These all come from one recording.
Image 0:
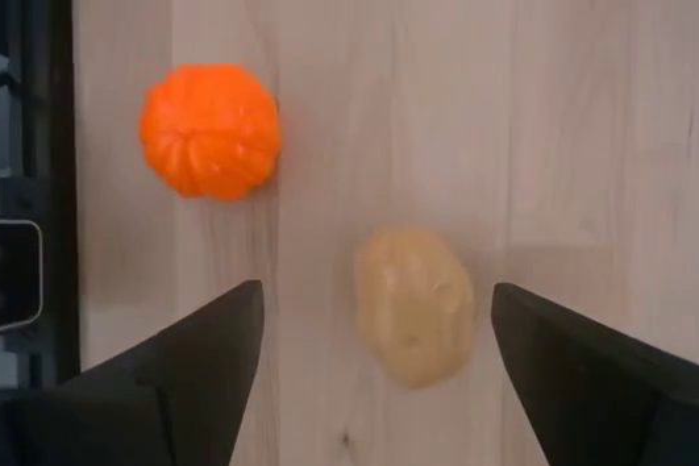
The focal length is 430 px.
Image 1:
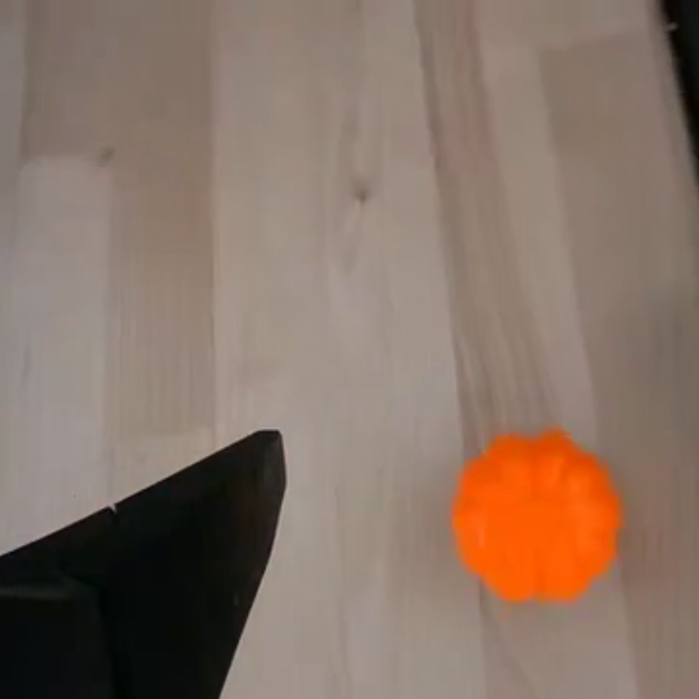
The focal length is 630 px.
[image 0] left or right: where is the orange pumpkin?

Left.

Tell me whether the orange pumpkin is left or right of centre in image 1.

Right.

